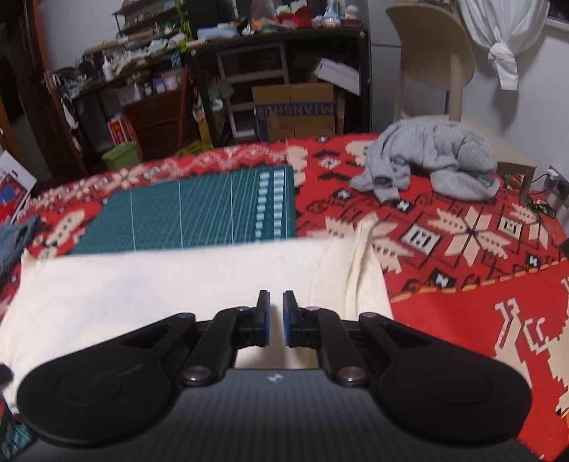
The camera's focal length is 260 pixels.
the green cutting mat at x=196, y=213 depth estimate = 0.305 meters
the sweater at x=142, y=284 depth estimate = 0.207 meters
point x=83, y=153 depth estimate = 1.663 meters
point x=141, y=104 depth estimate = 1.476 meters
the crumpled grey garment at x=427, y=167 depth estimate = 0.286 meters
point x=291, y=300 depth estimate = 0.114 meters
